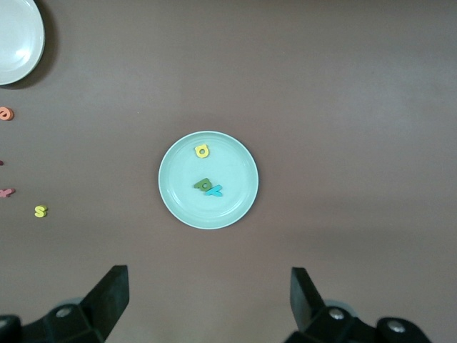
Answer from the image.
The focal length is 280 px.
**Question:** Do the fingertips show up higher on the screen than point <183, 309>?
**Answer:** yes

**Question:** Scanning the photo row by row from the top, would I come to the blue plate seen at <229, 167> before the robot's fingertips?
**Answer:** yes

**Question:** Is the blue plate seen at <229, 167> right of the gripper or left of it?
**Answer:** right

